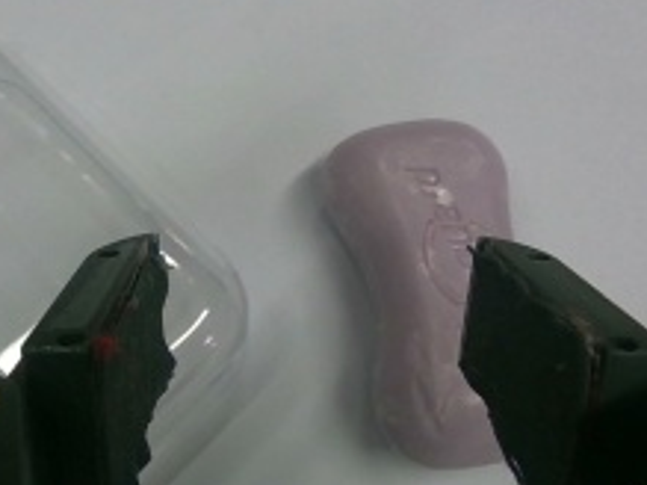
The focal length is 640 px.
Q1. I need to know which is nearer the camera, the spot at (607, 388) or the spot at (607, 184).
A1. The spot at (607, 388).

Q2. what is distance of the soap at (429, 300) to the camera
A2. Roughly 15 cm.

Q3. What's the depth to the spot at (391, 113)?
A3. Roughly 21 cm.

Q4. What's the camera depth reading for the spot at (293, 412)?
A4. Roughly 17 cm.

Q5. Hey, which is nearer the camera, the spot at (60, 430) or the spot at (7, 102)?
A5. The spot at (60, 430).

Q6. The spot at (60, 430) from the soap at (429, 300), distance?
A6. Roughly 10 cm.

